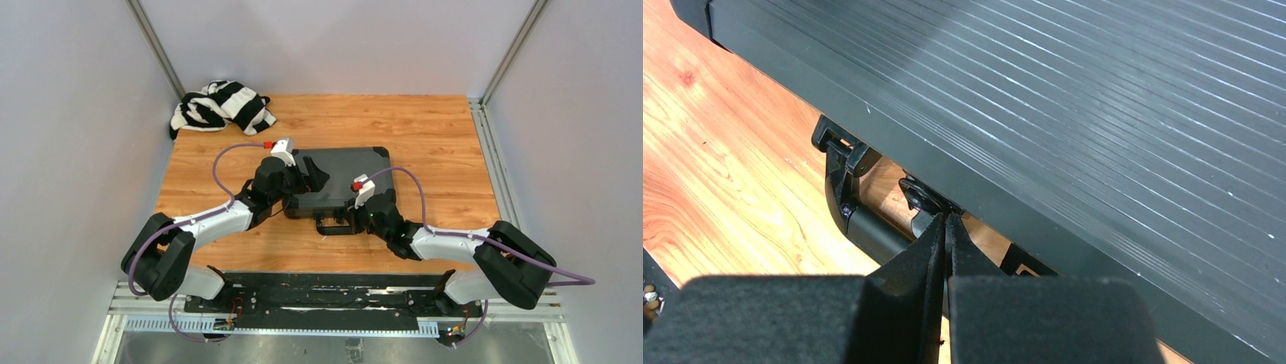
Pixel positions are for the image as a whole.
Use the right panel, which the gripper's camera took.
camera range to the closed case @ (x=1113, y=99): 10 cm
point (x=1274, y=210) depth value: 9 cm
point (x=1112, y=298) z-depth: 3 cm
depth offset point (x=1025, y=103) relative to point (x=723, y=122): -15 cm
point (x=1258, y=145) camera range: 9 cm
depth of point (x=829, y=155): 18 cm
